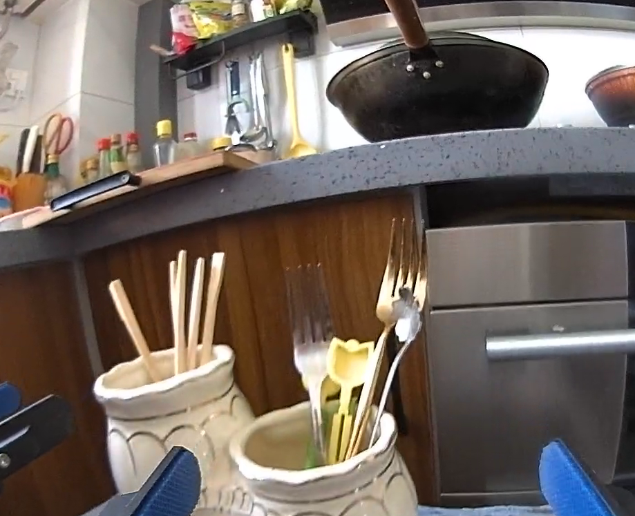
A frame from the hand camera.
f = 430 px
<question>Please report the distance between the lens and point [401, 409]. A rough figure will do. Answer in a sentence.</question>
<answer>Point [401, 409] has a depth from the camera of 399 millimetres.</answer>
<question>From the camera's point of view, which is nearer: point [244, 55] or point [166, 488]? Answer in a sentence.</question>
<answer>In the comparison between point [244, 55] and point [166, 488], the closer to the camera is point [166, 488].</answer>
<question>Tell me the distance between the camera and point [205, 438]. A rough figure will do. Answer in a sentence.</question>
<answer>From where the picture was taken, point [205, 438] is about 188 millimetres away.</answer>
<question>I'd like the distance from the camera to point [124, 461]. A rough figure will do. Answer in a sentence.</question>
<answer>The range from the camera to point [124, 461] is 182 millimetres.</answer>
